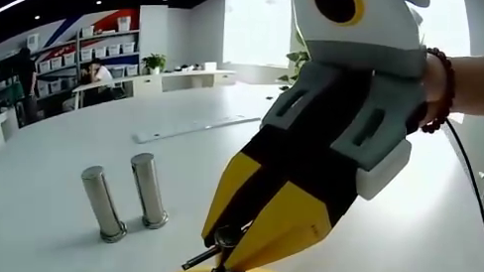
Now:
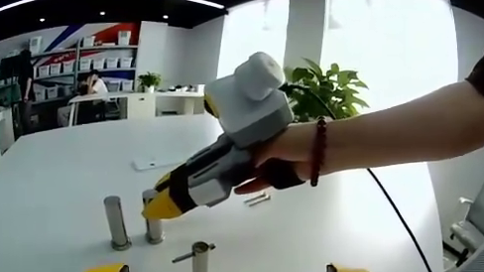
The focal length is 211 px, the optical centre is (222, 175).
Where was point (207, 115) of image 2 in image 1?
[217, 86]
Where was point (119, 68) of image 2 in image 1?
[122, 53]
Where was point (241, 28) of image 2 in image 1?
[244, 3]
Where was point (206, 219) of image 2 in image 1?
hidden
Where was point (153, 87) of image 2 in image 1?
[158, 69]
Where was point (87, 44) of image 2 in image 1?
[87, 34]
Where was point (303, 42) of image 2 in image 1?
hidden
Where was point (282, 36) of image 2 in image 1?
[287, 8]
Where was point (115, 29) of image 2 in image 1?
[114, 16]
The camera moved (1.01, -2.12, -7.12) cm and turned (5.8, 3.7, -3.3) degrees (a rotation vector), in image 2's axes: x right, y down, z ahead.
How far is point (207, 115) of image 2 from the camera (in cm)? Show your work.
In image 1: (217, 86)
Lens distortion: too large to triangulate
Depth by eye ≈ 115.2 cm
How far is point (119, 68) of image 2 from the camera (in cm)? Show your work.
In image 1: (122, 53)
Lens distortion: too large to triangulate
Depth by eye ≈ 427.6 cm
